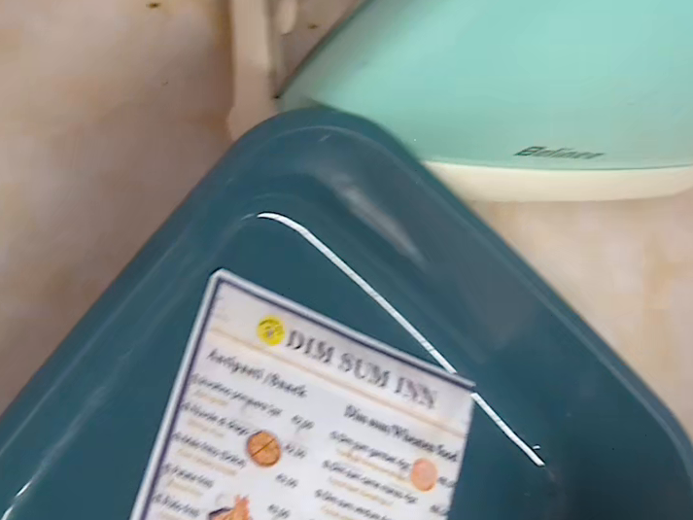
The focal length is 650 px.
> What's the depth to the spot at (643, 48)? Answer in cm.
24.2 centimetres
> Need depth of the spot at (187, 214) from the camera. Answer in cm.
22.4 centimetres
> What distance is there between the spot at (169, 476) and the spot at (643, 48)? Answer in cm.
22.5 centimetres
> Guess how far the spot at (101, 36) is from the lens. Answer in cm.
28.6 centimetres
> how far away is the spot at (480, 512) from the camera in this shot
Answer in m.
0.337 metres
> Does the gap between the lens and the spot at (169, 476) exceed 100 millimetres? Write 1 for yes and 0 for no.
1
